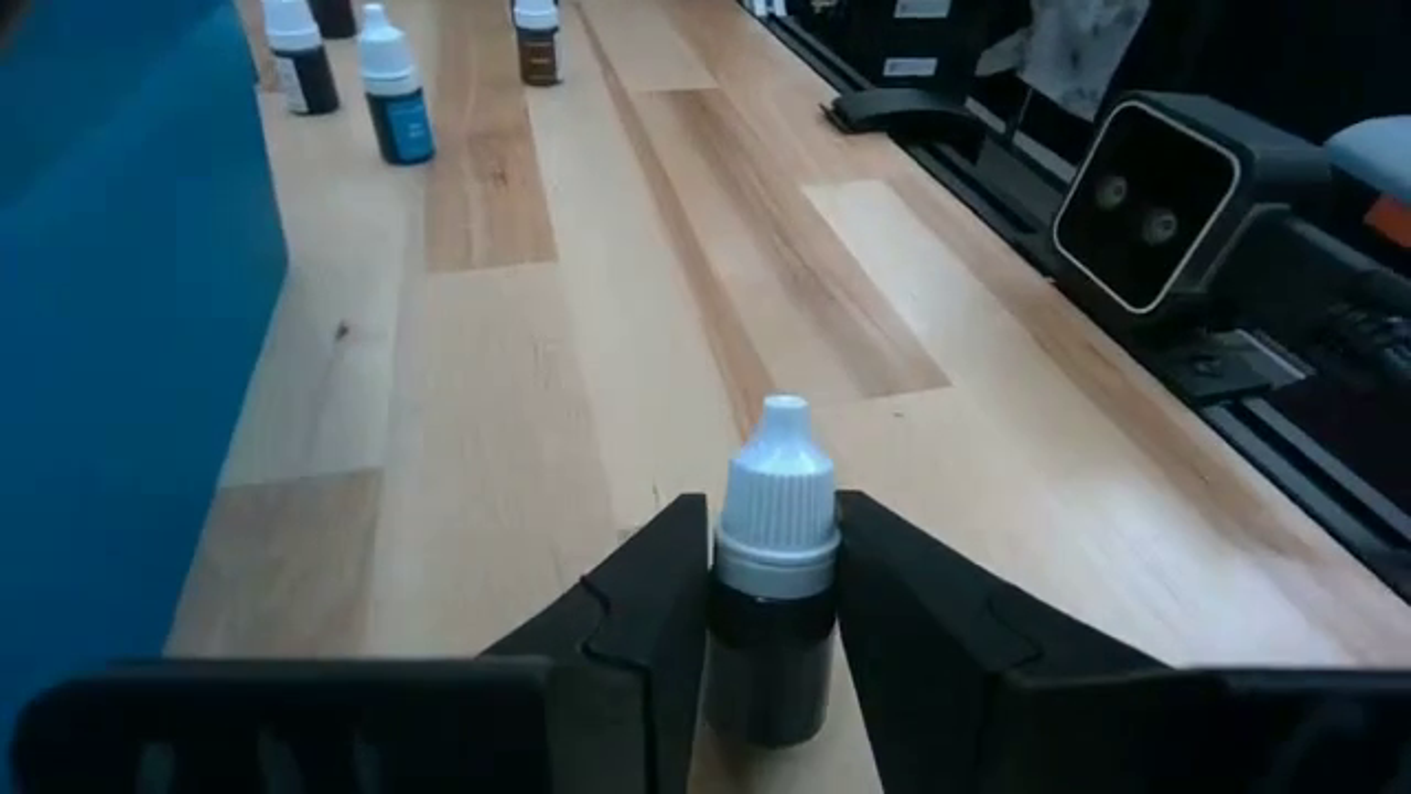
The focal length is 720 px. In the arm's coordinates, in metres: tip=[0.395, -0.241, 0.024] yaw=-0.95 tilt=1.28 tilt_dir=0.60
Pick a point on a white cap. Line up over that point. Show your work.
White cap: pixel (777, 477)
Where the gripper would land: (777, 528)
Offset right in the picture: about -0.003 m
Offset up in the picture: about -0.008 m (measured parallel to the ground, though from here the point appears above the landing spot)
Picture right, in the arm's axes = (cos(yaw), sin(yaw)) = (cos(-0.95), sin(-0.95)) = (0.582, -0.813)
Picture up, in the arm's axes = (-sin(yaw), cos(yaw)) = (0.813, 0.582)
Move = offset right * picture right + offset up * picture up = -0.003 * (0.582, -0.813) + (-0.008) * (0.813, 0.582) = (-0.008, -0.002) m
Target = tip + move = (0.395, -0.241) + (-0.008, -0.002) = (0.387, -0.243) m
Distance to move = sqrt((-0.008)^2 + (-0.002)^2) = 0.008 m
Lined up to begin with (within 0.02 m)? 0.008 < 0.02, so yes
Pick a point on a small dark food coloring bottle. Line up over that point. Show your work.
Small dark food coloring bottle: pixel (768, 640)
Where the gripper would land: (777, 528)
Offset right in the picture: about -0.003 m
Offset up in the picture: about -0.019 m
Picture right, in the arm's axes = (cos(yaw), sin(yaw)) = (cos(-0.95), sin(-0.95)) = (0.582, -0.813)
Picture up, in the arm's axes = (-sin(yaw), cos(yaw)) = (0.813, 0.582)
Move = offset right * picture right + offset up * picture up = -0.003 * (0.582, -0.813) + (-0.019) * (0.813, 0.582) = (-0.017, -0.009) m
Target = tip + move = (0.395, -0.241) + (-0.017, -0.009) = (0.378, -0.250) m
Distance to move = sqrt((-0.017)^2 + (-0.009)^2) = 0.019 m
Lined up to begin with (within 0.02 m)? 0.019 < 0.02, so yes
